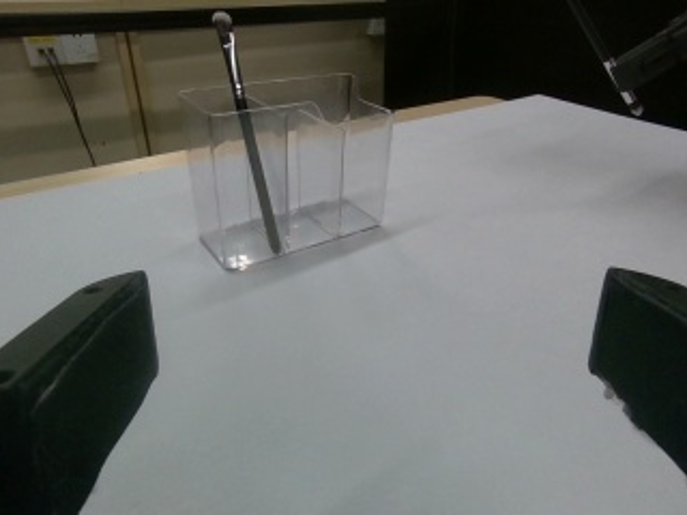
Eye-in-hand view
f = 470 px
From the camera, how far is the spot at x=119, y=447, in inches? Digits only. 7.4
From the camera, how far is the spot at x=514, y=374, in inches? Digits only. 9.2
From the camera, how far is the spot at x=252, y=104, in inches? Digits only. 11.8
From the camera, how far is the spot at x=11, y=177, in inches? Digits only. 49.6
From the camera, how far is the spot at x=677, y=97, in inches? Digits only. 38.6
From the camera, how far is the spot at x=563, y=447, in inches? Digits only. 7.8
